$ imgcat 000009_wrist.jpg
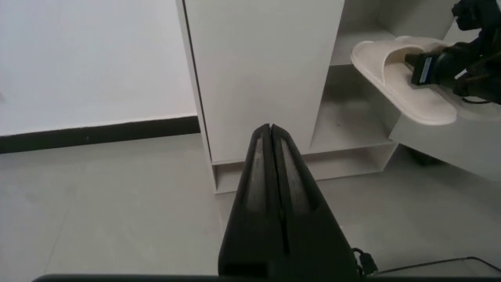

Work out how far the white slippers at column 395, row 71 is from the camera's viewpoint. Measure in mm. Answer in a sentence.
Along the camera's viewing axis, the white slippers at column 395, row 71 are 387mm out.

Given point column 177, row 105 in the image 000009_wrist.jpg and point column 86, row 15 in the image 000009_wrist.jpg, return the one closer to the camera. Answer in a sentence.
For point column 177, row 105 in the image 000009_wrist.jpg versus point column 86, row 15 in the image 000009_wrist.jpg, closer to the camera is point column 86, row 15 in the image 000009_wrist.jpg.

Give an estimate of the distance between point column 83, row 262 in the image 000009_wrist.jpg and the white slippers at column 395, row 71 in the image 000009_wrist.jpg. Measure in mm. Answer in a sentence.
From point column 83, row 262 in the image 000009_wrist.jpg to the white slippers at column 395, row 71 in the image 000009_wrist.jpg it is 747mm.

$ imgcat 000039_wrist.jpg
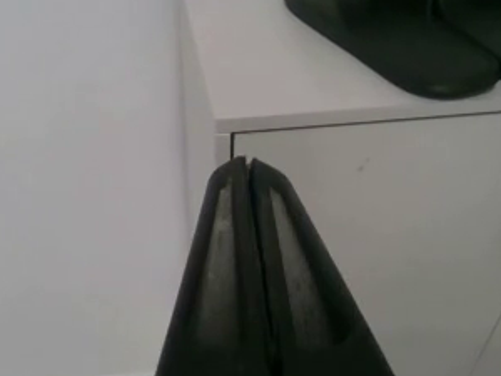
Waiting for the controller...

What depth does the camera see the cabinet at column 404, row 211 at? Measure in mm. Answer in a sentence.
From the look of it, the cabinet at column 404, row 211 is 374mm from the camera.

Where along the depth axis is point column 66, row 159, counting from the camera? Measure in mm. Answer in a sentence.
Relative to the camera, point column 66, row 159 sits at a depth of 609mm.

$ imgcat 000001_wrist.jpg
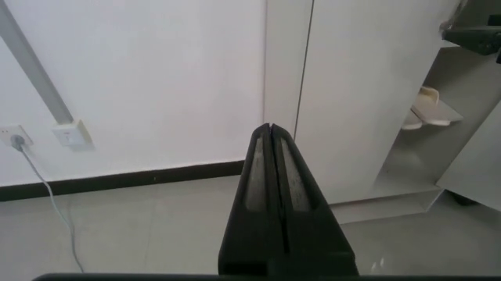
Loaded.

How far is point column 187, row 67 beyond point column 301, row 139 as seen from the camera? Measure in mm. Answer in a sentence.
Depth-wise, point column 187, row 67 exceeds point column 301, row 139 by 140mm.

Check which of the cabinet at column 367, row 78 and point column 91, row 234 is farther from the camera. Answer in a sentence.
Looking at the cabinet at column 367, row 78 and point column 91, row 234, the one further back is point column 91, row 234.

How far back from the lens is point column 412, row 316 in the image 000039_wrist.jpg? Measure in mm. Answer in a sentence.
In camera coordinates, point column 412, row 316 in the image 000039_wrist.jpg has a depth of 458mm.

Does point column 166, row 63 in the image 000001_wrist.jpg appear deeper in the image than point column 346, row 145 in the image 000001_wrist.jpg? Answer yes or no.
yes

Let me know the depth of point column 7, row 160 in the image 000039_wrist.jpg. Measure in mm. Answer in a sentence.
The distance between the lens and point column 7, row 160 in the image 000039_wrist.jpg is 596mm.

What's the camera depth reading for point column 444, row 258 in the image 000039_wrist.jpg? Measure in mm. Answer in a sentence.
Point column 444, row 258 in the image 000039_wrist.jpg lies at roughly 418mm from the camera.

